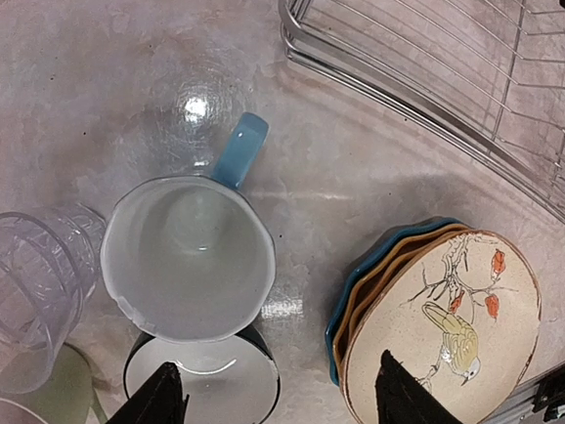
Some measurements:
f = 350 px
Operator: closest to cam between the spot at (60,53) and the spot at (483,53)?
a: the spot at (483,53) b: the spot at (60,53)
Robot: b
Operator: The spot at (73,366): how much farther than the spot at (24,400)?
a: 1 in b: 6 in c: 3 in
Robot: c
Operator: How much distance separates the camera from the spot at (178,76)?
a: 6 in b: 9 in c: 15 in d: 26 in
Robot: b
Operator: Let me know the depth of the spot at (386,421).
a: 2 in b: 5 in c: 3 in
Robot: c
